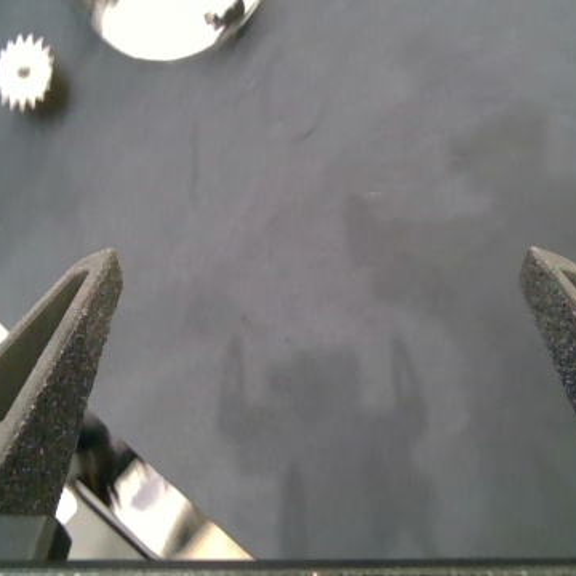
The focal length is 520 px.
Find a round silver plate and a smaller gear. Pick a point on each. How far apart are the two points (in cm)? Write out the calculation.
Round silver plate: at (160, 31), depth ≈ 36.7 cm
Smaller gear: at (26, 56), depth ≈ 37.6 cm
Difference in the image plane ≈ 10.1 cm
Depth difference = 37.6 − 36.7 = 0.9 cm
Total distance = √(difference in the image plane² + depth difference²) = √(10.1² + 0.9²) = 10.1 cm
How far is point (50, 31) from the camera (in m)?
0.387
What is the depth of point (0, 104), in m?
0.385
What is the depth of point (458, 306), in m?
0.333
